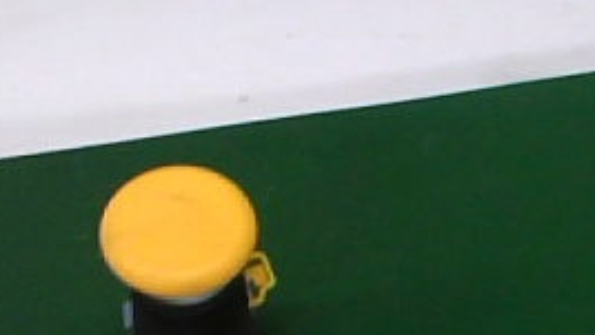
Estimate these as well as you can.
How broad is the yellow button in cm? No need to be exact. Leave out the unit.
4
